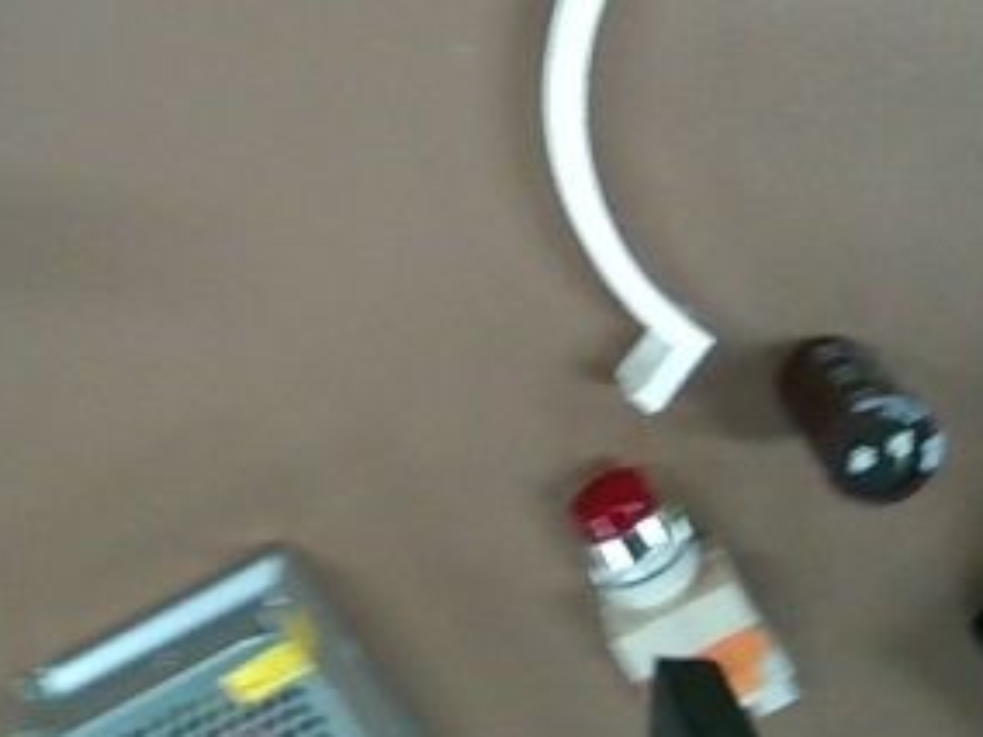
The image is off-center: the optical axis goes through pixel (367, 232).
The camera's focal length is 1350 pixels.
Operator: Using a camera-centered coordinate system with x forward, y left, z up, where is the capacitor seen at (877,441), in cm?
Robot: (33.1, -12.6, -5.2)
